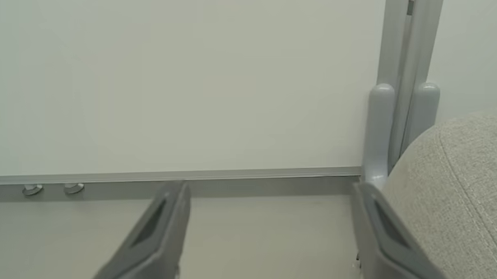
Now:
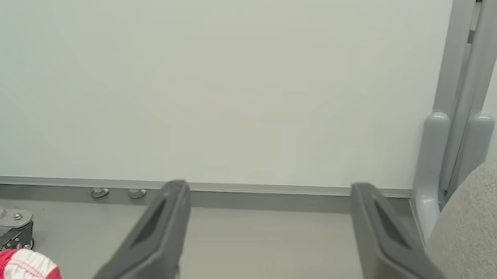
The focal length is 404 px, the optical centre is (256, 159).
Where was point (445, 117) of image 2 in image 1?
[390, 88]
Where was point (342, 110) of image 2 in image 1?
[283, 86]
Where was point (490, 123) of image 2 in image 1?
[435, 93]
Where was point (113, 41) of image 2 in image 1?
[26, 20]
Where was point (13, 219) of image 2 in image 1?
out of view
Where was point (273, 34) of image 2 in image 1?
[202, 5]
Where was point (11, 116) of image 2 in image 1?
out of view
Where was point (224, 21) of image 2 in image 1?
out of view
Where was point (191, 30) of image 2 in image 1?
[111, 4]
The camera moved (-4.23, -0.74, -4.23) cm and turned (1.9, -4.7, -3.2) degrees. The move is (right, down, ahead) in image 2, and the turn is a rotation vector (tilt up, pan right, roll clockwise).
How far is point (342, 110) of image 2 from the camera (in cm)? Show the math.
In image 1: (283, 86)
Lens distortion: small
Without the rotation = (283, 86) rotated by (-1.9, 4.7, 3.2) degrees = (320, 102)
Shift in x = 320 - 342 = -22 px
Pixels from centre = 320 - 256 = 64 px
Depth = (focal length * move right - pixels from centre * move ahead) / shift = (404 * (-4.23) - 64 * (-4.23)) / (-22) = (-1708.92 - (-270.72)) / (-22) = -1438.2 / (-22) = 65.4 cm
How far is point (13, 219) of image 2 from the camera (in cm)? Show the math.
In image 1: out of view, so can't triangulate
Depth by eye ≈ 72.0 cm
